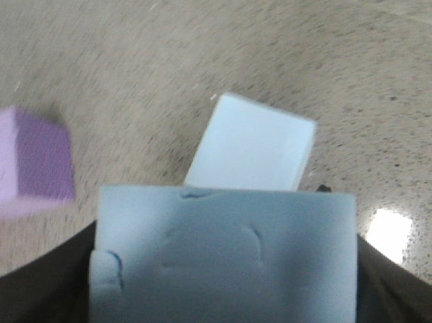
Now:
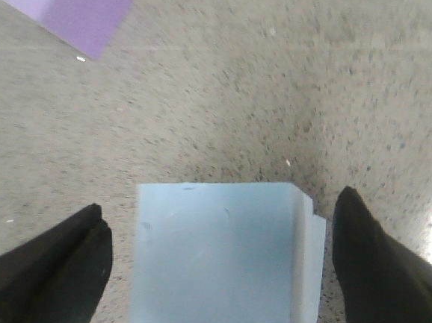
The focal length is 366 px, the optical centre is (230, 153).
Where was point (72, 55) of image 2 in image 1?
out of view
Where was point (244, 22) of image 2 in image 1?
out of view
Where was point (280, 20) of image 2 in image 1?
out of view
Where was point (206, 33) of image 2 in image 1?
out of view
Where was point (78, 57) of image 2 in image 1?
out of view
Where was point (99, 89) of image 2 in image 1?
out of view
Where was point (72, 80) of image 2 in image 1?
out of view
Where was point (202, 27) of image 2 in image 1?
out of view
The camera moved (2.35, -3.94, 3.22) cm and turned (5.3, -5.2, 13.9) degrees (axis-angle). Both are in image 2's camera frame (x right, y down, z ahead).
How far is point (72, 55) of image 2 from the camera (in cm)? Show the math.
Match in image 1: out of view, so can't triangulate
Depth: about 32.6 cm
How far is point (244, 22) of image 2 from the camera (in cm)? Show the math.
Match in image 1: out of view, so can't triangulate
Depth: about 27.5 cm
